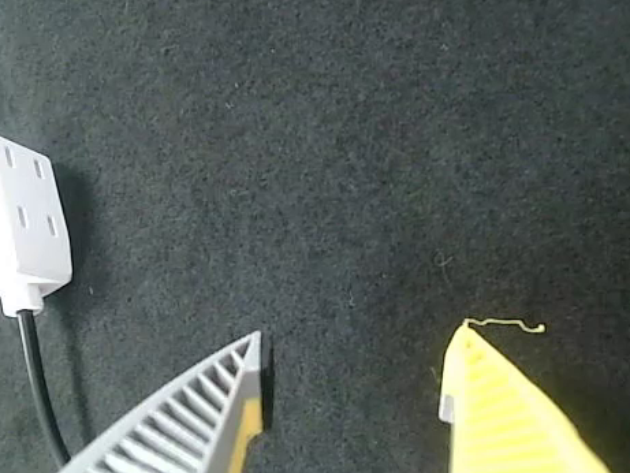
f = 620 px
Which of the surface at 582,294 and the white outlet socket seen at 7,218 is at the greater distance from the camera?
white outlet socket seen at 7,218
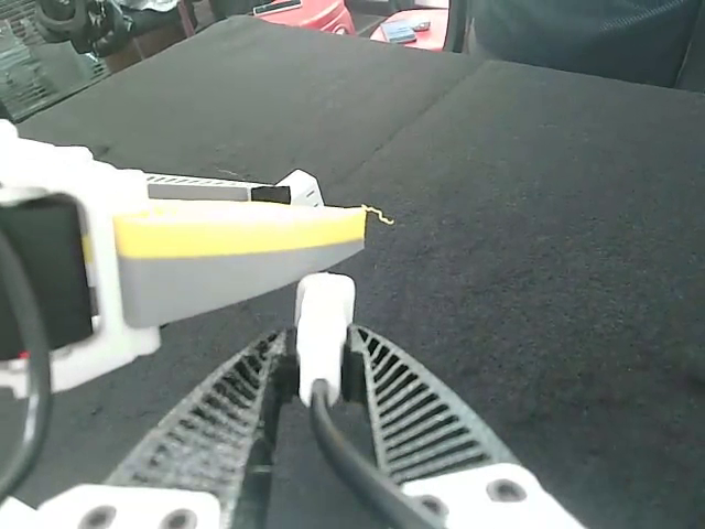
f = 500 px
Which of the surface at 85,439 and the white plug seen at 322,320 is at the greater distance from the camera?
surface at 85,439
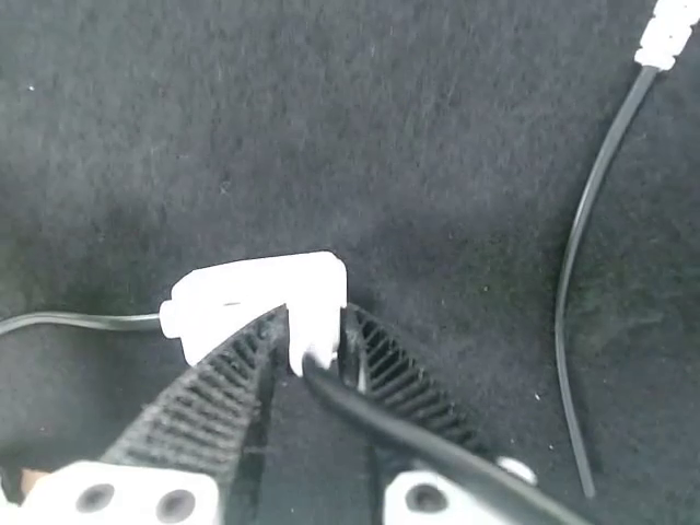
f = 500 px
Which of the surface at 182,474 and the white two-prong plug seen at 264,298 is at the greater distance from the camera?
white two-prong plug seen at 264,298
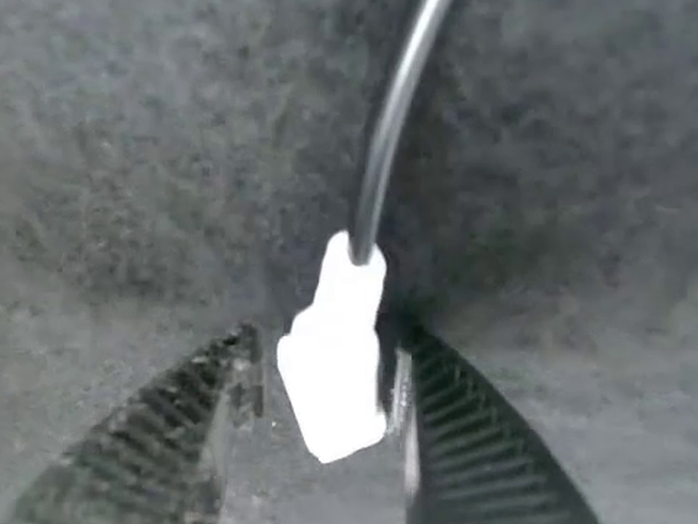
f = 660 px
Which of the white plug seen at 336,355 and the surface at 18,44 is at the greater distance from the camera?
white plug seen at 336,355
